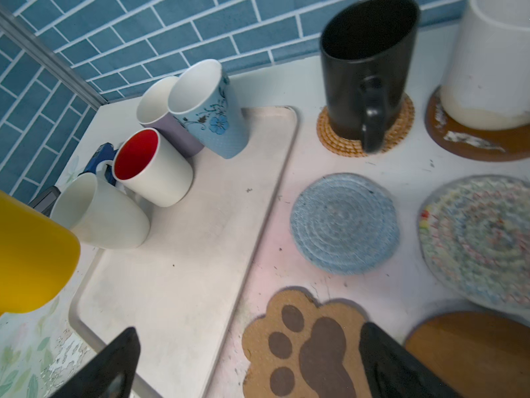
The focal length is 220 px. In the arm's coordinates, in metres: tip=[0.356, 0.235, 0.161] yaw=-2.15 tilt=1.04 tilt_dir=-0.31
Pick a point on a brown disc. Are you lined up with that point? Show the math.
Brown disc: at (481, 141)
Going straight down, the gripper lands at: (309, 340)
Gap right in the picture ≈ 0.182 m
Gap up in the picture ≈ 0.150 m
Picture right, in the arm's axes = (cos(yaw), sin(yaw)) = (cos(-2.15), sin(-2.15)) = (-0.547, -0.837)
Picture up, in the arm's axes = (-sin(yaw), cos(yaw)) = (0.837, -0.547)
Move = gap right × picture right + gap up × picture up = 0.182 × (-0.547, -0.837) + 0.150 × (0.837, -0.547) = (0.026, -0.234) m
Goal = tip + move = (0.356, 0.235) + (0.026, -0.234) = (0.382, 0.001) m
Distance to move = √(0.026² + (-0.234)²) = 0.235 m
Lined up (within 0.02 m)? 0.235 ≥ 0.02, so no
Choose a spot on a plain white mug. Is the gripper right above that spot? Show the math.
Plain white mug: at (102, 213)
Going straight down, the gripper lands at: (309, 340)
Gap right in the picture ≈ -0.219 m
Gap up in the picture ≈ 0.130 m
Picture right, in the arm's axes = (cos(yaw), sin(yaw)) = (cos(-2.15), sin(-2.15)) = (-0.547, -0.837)
Picture up, in the arm's axes = (-sin(yaw), cos(yaw)) = (0.837, -0.547)
Move = gap right × picture right + gap up × picture up = -0.219 × (-0.547, -0.837) + 0.130 × (0.837, -0.547) = (0.229, 0.112) m
Goal = tip + move = (0.356, 0.235) + (0.229, 0.112) = (0.585, 0.347) m
Distance to move = √(0.229² + 0.112²) = 0.255 m
Lined up (within 0.02 m)? 0.255 ≥ 0.02, so no
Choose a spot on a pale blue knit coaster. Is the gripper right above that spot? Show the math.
Pale blue knit coaster: at (343, 224)
Going straight down, the gripper lands at: (309, 340)
Gap right in the picture ≈ 0.050 m
Gap up in the picture ≈ 0.099 m
Picture right, in the arm's axes = (cos(yaw), sin(yaw)) = (cos(-2.15), sin(-2.15)) = (-0.547, -0.837)
Picture up, in the arm's axes = (-sin(yaw), cos(yaw)) = (0.837, -0.547)
Move = gap right × picture right + gap up × picture up = 0.050 × (-0.547, -0.837) + 0.099 × (0.837, -0.547) = (0.056, -0.096) m
Goal = tip + move = (0.356, 0.235) + (0.056, -0.096) = (0.412, 0.139) m
Distance to move = √(0.056² + (-0.096)²) = 0.111 m
Lined up (within 0.02 m)? 0.111 ≥ 0.02, so no
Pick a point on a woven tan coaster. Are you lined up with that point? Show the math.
Woven tan coaster: at (333, 138)
Going straight down, the gripper lands at: (309, 340)
Gap right in the picture ≈ 0.060 m
Gap up in the picture ≈ 0.209 m
Picture right, in the arm's axes = (cos(yaw), sin(yaw)) = (cos(-2.15), sin(-2.15)) = (-0.547, -0.837)
Picture up, in the arm's axes = (-sin(yaw), cos(yaw)) = (0.837, -0.547)
Move = gap right × picture right + gap up × picture up = 0.060 × (-0.547, -0.837) + 0.209 × (0.837, -0.547) = (0.142, -0.165) m
Goal = tip + move = (0.356, 0.235) + (0.142, -0.165) = (0.498, 0.070) m
Distance to move = √(0.142² + (-0.165)²) = 0.218 m
Lined up (within 0.02 m)? 0.218 ≥ 0.02, so no
